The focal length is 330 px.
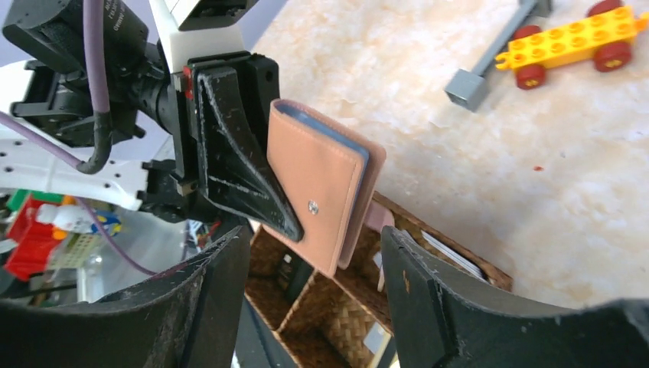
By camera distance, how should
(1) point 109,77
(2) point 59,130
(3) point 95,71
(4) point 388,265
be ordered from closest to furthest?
(4) point 388,265 → (3) point 95,71 → (1) point 109,77 → (2) point 59,130

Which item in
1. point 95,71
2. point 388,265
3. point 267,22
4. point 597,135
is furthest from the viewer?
point 267,22

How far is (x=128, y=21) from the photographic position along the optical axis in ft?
0.744

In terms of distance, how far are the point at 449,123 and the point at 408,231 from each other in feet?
0.449

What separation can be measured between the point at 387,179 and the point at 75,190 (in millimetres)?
417

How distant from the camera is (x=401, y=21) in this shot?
0.479 metres

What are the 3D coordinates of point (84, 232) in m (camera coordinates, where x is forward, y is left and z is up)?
(0.786, 0.577, -0.111)

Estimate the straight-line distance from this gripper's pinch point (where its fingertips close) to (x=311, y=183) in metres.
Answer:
0.055

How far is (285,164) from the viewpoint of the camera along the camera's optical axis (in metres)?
0.209

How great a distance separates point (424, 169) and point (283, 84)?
32.9 cm

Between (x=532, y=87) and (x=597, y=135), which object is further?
(x=532, y=87)

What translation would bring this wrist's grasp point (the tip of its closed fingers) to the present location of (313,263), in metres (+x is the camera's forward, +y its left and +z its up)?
(0.085, 0.004, -0.034)

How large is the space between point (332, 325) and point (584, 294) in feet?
0.860

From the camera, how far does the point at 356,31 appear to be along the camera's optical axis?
52.7 centimetres

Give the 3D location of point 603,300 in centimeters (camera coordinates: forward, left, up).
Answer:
(27.1, -23.1, -9.4)

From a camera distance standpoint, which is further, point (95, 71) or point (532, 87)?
point (532, 87)

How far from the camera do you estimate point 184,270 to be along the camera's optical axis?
3.63 inches

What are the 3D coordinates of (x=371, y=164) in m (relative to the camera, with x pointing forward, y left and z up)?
(0.182, -0.026, 0.012)

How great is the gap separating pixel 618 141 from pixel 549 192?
70 millimetres

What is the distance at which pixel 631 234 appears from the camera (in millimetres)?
272

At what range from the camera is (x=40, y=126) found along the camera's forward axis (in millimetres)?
278

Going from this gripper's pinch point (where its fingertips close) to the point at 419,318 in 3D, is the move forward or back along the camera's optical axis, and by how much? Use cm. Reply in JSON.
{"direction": "back", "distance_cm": 6.3}

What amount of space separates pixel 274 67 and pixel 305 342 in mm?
298

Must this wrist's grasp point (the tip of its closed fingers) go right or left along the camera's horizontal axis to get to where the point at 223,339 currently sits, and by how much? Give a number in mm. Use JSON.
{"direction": "left", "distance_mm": 26}

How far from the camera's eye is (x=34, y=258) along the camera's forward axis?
793 millimetres

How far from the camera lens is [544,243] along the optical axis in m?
0.305

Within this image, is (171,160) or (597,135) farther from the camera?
(171,160)
